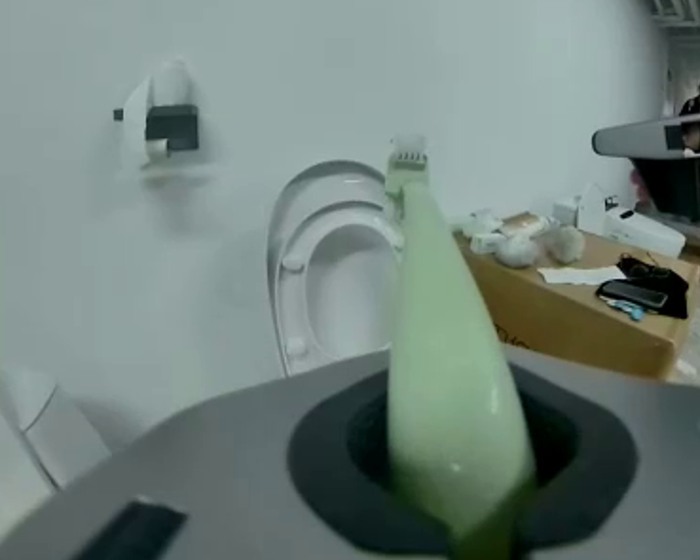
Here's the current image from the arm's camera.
Work out how far the spot at pixel (x=520, y=344) is from the toilet at (x=317, y=270). Report lengths in inches. Reply in plain English.
Answer:
They're about 22.9 inches apart.
What's farther from the viewpoint: the spot at pixel (x=668, y=33) or the toilet at (x=317, y=270)? Reply in plain English.
Answer:
Farther: the spot at pixel (x=668, y=33)
What's the depth to the spot at pixel (x=547, y=63) (inches)? Reply in plain English.
Answer:
Around 31.8 inches.
